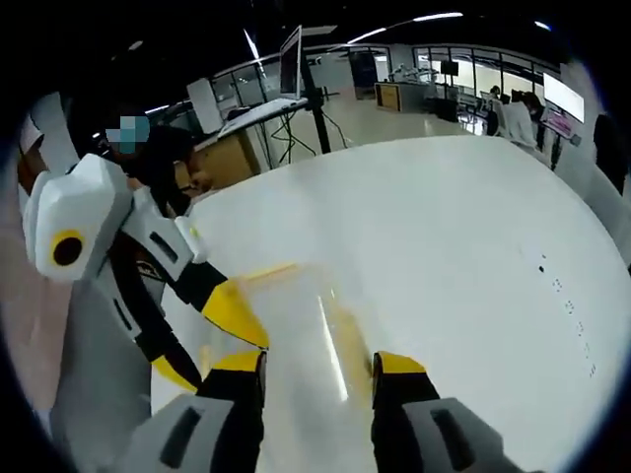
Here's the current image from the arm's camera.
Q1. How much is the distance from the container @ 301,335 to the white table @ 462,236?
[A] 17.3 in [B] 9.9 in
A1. B

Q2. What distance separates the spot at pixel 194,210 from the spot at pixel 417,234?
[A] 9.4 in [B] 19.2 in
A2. B

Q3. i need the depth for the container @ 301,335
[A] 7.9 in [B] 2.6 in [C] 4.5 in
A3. A

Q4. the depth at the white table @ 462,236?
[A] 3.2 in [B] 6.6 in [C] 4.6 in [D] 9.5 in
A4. D

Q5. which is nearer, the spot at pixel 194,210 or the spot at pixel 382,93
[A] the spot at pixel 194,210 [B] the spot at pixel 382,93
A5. A

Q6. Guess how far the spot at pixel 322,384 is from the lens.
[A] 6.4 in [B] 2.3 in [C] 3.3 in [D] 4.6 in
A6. A

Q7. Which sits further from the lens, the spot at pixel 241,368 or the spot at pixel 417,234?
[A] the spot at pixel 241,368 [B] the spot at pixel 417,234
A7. B

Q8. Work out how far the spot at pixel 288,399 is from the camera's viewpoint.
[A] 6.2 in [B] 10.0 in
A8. A

